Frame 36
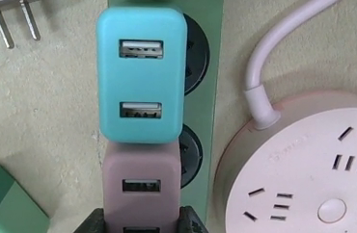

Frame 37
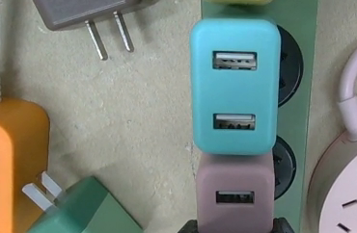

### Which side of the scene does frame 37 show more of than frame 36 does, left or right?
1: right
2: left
2

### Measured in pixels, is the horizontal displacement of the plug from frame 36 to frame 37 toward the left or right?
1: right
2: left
1

